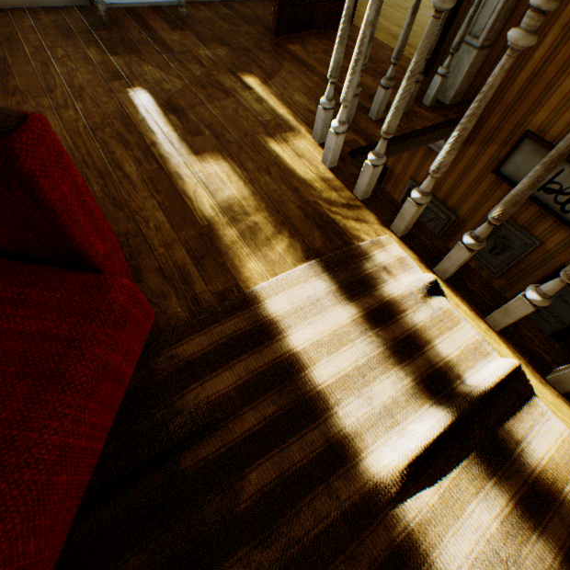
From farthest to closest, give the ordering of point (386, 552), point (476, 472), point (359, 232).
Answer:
point (359, 232), point (476, 472), point (386, 552)

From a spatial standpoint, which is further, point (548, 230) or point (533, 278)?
point (533, 278)

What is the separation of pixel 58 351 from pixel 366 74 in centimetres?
338

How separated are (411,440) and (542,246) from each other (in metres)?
2.79

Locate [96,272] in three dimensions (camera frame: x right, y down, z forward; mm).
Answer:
(-491, -33, 770)

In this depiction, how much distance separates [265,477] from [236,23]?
4122 mm

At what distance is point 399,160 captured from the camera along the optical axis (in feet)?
12.1

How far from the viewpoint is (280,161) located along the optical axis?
1.95 metres

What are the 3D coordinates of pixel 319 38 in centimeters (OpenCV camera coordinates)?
(38, -273, 323)

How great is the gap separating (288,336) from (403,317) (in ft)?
1.81

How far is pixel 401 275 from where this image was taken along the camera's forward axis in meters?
1.50

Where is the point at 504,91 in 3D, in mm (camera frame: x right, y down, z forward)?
(1911, -1688, 2542)

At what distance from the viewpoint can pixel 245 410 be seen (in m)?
1.07

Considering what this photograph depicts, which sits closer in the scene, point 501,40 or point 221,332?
point 221,332

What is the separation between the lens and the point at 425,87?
2864 millimetres

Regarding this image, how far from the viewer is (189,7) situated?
3244 mm

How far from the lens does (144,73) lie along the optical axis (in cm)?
235

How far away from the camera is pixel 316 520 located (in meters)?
0.91

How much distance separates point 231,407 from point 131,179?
1.40m

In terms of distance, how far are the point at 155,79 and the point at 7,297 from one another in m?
2.37

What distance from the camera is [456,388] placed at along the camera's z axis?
1218 millimetres

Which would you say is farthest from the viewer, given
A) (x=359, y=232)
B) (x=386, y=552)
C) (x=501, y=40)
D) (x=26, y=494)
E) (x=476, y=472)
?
(x=501, y=40)

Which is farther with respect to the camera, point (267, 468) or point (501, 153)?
point (501, 153)
